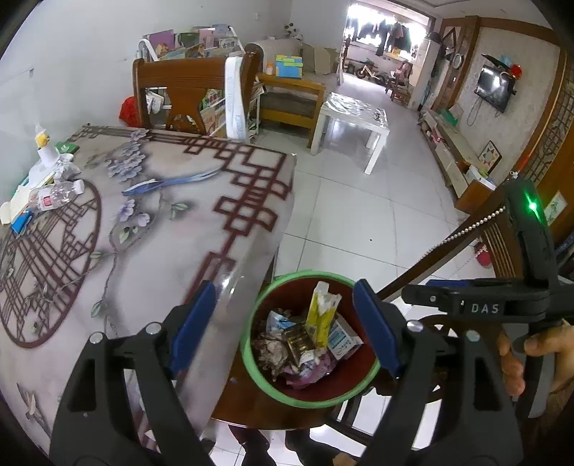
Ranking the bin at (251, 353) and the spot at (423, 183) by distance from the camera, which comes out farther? spot at (423, 183)
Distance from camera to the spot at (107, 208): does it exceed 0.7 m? nope
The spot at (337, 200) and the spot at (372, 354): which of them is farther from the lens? spot at (337, 200)
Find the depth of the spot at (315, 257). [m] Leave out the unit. 1.19
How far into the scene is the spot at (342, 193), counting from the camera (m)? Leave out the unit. 1.54
